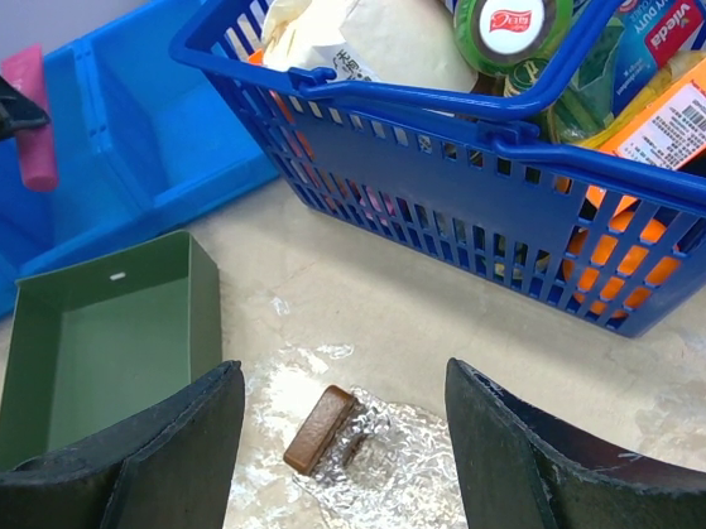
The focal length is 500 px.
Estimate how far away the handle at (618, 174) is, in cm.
20.0
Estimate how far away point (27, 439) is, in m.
0.434
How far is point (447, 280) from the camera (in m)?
0.435
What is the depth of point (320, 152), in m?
0.372
